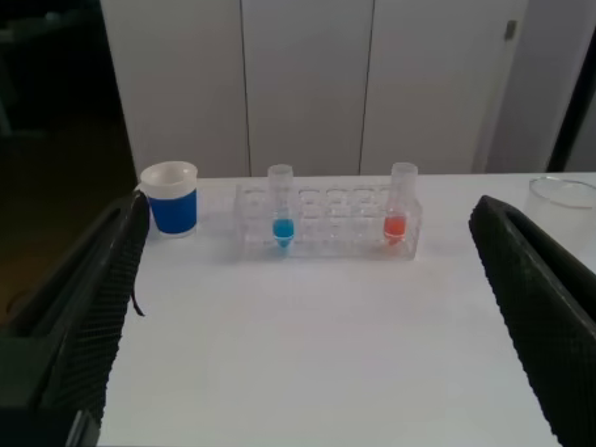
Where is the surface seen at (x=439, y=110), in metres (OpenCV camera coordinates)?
(0.410, -0.329, 1.260)

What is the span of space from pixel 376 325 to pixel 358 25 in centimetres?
109.9

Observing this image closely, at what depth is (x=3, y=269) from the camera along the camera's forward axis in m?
1.759

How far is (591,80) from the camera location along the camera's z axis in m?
1.615

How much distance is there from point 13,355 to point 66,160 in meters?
3.009

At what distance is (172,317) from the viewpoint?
471mm

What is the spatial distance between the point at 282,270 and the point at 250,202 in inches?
3.86

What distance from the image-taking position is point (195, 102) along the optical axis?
4.298ft

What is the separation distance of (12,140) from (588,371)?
362.1 cm

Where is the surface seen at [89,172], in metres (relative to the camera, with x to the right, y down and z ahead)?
(-1.284, -0.315, 2.520)

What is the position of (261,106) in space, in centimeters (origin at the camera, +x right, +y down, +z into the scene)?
(-12.5, -39.2, 141.6)

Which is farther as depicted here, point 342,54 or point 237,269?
point 342,54

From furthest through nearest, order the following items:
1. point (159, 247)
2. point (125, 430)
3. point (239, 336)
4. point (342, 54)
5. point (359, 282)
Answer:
point (342, 54)
point (159, 247)
point (359, 282)
point (239, 336)
point (125, 430)

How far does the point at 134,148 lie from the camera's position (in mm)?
1273

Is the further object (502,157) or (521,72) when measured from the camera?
(502,157)

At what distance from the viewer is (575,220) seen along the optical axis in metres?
0.492

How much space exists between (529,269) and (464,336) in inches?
15.45

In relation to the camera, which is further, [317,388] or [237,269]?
[237,269]

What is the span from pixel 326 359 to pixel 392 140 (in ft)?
3.621

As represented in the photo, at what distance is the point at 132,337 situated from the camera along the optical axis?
446mm

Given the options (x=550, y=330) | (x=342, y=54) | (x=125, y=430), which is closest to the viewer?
(x=550, y=330)

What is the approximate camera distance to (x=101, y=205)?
221.0cm

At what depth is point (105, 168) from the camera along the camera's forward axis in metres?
2.572
